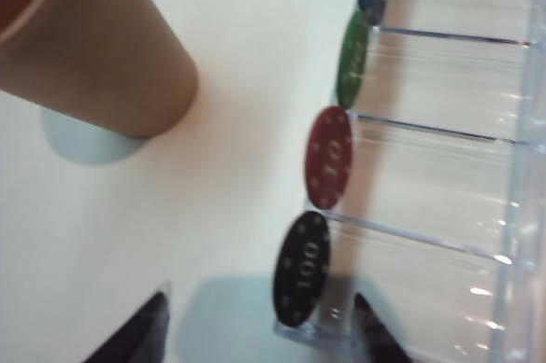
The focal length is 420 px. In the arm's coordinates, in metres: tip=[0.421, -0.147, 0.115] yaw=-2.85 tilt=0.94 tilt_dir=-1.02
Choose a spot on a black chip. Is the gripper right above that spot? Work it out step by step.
Black chip: at (304, 258)
Where the gripper would land: (336, 312)
Offset right in the image ≈ -0.005 m
Offset up in the image ≈ 0.016 m
Image right, in the arm's axes = (cos(yaw), sin(yaw)) = (cos(-2.85), sin(-2.85)) = (-0.958, -0.287)
Image up, in the arm's axes = (-sin(yaw), cos(yaw)) = (0.287, -0.958)
Move = offset right × image right + offset up × image up = -0.005 × (-0.958, -0.287) + 0.016 × (0.287, -0.958) = (0.009, -0.014) m
Target = tip + move = (0.421, -0.147) + (0.009, -0.014) = (0.430, -0.161) m
Length of the move = √(0.009² + (-0.014)²) = 0.017 m
Lined up (within 0.02 m)? 0.017 < 0.02, so yes
